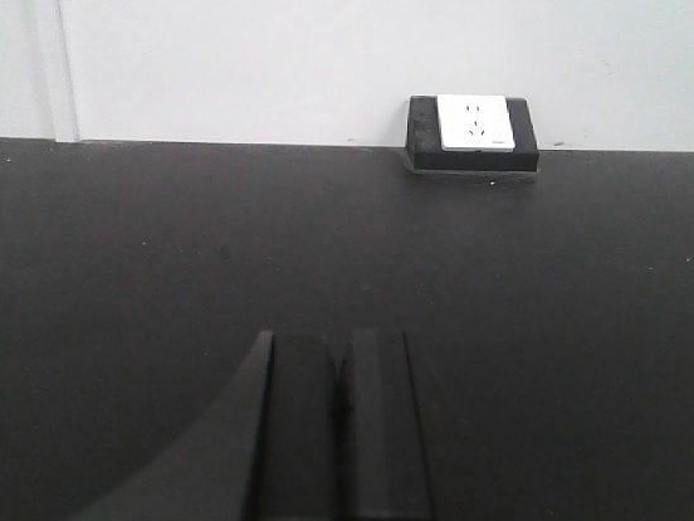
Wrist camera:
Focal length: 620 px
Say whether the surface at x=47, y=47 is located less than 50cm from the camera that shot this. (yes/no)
no
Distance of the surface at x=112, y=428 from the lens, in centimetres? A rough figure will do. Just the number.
35
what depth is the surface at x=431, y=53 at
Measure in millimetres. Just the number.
749
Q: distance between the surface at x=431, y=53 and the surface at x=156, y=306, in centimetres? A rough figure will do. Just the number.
48
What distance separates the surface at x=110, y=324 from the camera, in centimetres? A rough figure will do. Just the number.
43
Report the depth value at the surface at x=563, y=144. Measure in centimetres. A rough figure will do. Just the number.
81
